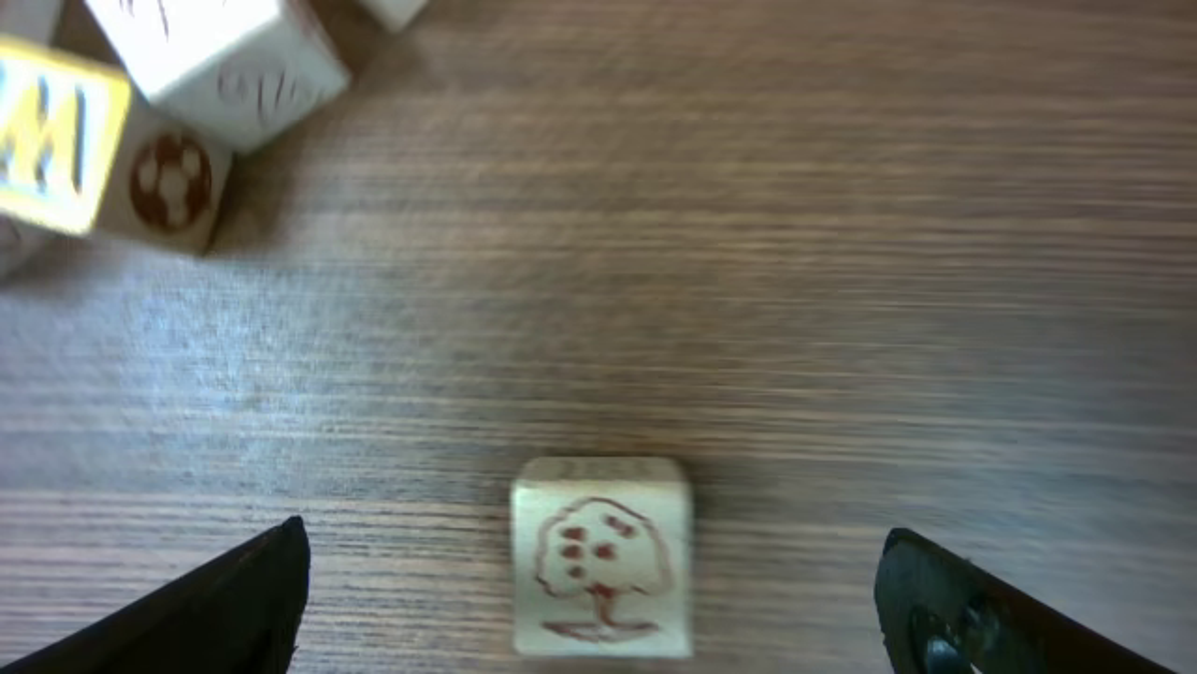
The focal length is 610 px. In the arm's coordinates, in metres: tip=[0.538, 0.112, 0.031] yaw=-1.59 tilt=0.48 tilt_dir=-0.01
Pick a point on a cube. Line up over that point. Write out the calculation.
Cube: pixel (601, 508)
Spot straight below the gripper: (592, 537)
Gap right in the picture ~ 0.001 m
Gap up in the picture ~ 0.005 m
Picture right, in the arm's axes = (cos(yaw), sin(yaw)) = (cos(-1.59), sin(-1.59)) = (-0.019, -1.000)
Picture up, in the arm's axes = (-sin(yaw), cos(yaw)) = (1.000, -0.019)
Move = gap right * picture right + gap up * picture up = 0.001 * (-0.019, -1.000) + 0.005 * (1.000, -0.019) = (0.005, -0.001) m
New position = tip + move = (0.538, 0.112) + (0.005, -0.001) = (0.543, 0.111) m
Length of the move = sqrt(0.005**2 + (-0.001)**2) = 0.005 m
Lined up already (within 0.02 m)? 0.005 < 0.02, so yes
